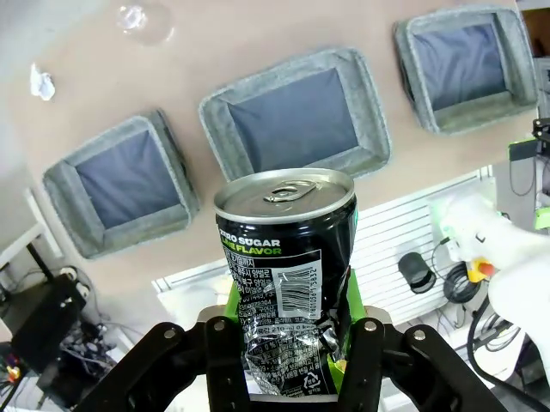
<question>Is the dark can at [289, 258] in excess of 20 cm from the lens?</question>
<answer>no</answer>
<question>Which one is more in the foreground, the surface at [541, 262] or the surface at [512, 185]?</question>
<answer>the surface at [541, 262]</answer>
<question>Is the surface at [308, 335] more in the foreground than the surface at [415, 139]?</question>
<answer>yes</answer>
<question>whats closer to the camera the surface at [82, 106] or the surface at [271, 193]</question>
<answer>the surface at [271, 193]</answer>
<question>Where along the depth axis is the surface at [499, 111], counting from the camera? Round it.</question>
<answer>51 cm</answer>
